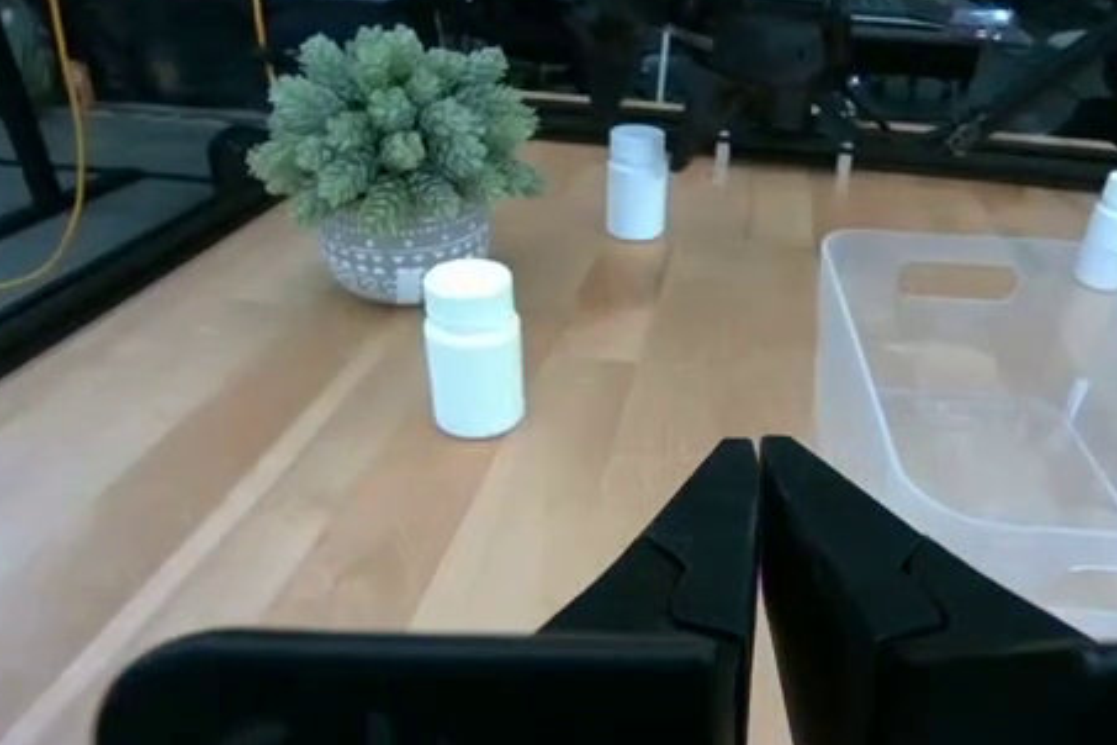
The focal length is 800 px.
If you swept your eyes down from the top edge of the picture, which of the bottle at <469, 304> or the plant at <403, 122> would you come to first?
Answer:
the plant
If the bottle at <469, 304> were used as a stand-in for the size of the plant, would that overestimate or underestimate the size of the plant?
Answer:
underestimate
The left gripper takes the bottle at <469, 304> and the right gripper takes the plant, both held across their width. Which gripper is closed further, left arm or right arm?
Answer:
left arm
